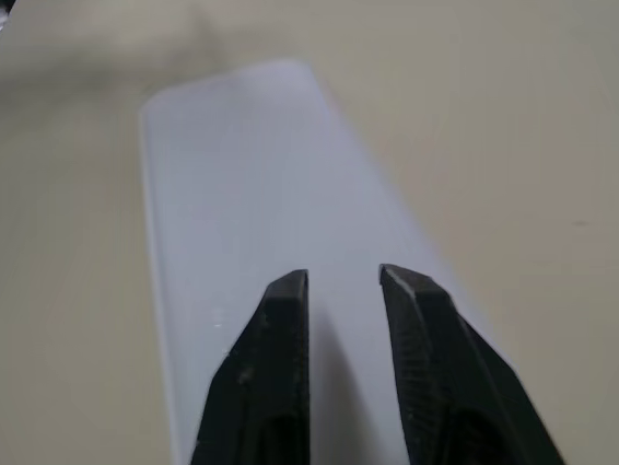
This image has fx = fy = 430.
Q: The spot at pixel column 306, row 464 is it farther from camera than the spot at pixel column 394, row 382? Return JSON.
A: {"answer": false}
Q: How far is the spot at pixel column 272, row 312 located from the spot at pixel column 388, row 286 (mm)? Return JSON.
A: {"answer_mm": 29}
Q: What is the distance between the camera and the spot at pixel column 209, row 66 (mm)? Return JSON.
A: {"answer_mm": 254}
Q: the camera and the spot at pixel column 396, row 375 less than 50 millimeters apart? Return JSON.
A: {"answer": false}
Q: distance from camera to the spot at pixel column 388, row 286 (mm)? Return JSON.
A: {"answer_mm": 92}
